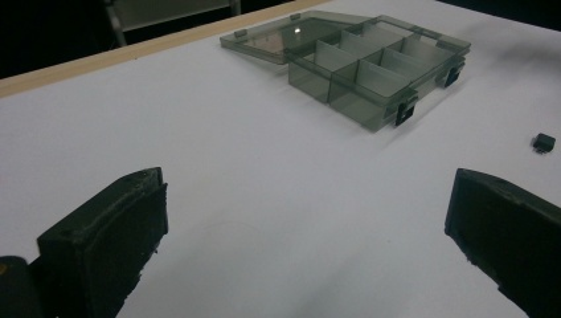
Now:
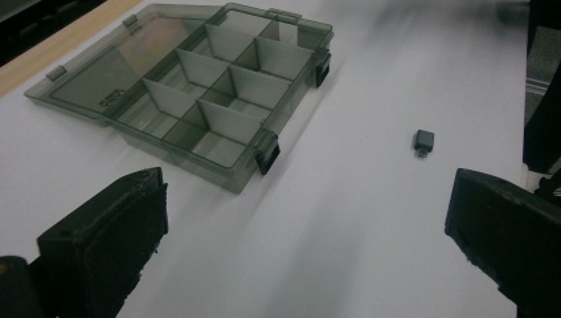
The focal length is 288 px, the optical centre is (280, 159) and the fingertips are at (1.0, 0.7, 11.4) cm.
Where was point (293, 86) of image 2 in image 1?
[434, 71]
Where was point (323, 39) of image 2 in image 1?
[460, 51]
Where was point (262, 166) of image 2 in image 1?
[400, 116]
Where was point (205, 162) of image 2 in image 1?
[368, 93]
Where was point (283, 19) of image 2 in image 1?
[426, 34]
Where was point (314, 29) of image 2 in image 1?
[451, 45]
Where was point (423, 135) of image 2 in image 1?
[544, 137]
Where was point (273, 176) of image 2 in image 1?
[402, 130]
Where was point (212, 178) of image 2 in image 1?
[358, 114]
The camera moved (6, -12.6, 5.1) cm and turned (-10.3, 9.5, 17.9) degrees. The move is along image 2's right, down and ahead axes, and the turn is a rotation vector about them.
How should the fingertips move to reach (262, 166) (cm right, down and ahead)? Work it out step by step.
Same point in image 1: (400, 116)
Lens distortion: small
With the camera's turn undone = (400, 116) rotated by (10.3, -9.5, -17.9) degrees = (326, 37)
Shift in y = 37 - 166 = -129 px
Pixels from centre = 37 - 159 = -122 px
Depth = (focal length * move down - pixels from centre * move ahead) / shift = (288 * (-12.6) - (-122) * 5.1) / (-129) = (-3628.8 - (-622.2)) / (-129) = -3006.6 / (-129) = 23.3 cm
Right of the camera = (x - centre x) * depth / focal length = (262 - 280) * 23.3 / 288 = -1.5 cm
Down from the camera = (y - centre y) * depth / focal length = (166 - 159) * 23.3 / 288 = 0.6 cm
From the fingertips = (right, down, depth) - fingertips = (-1.5, 0.6, 23.3) - (1.0, 0.7, 11.4) = (-2.5, -0.1, 11.9) cm
Between the fingers? no
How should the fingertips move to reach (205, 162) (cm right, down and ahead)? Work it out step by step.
Same point in image 1: (368, 93)
Lens distortion: small
With the camera's turn undone = (368, 93) rotated by (10.3, -9.5, -17.9) degrees = (289, 21)
Shift in y = 21 - 162 = -141 px
Pixels from centre = 21 - 159 = -138 px
Depth = (focal length * move down - pixels from centre * move ahead) / shift = (288 * (-12.6) - (-138) * 5.1) / (-141) = (-3628.8 - (-703.8)) / (-141) = -2925 / (-141) = 20.7 cm
Right of the camera = (x - centre x) * depth / focal length = (205 - 280) * 20.7 / 288 = -5.4 cm
Down from the camera = (y - centre y) * depth / focal length = (162 - 159) * 20.7 / 288 = 0.2 cm
From the fingertips = (right, down, depth) - fingertips = (-5.4, 0.2, 20.7) - (1.0, 0.7, 11.4) = (-6.4, -0.5, 9.3) cm
Between the fingers? no
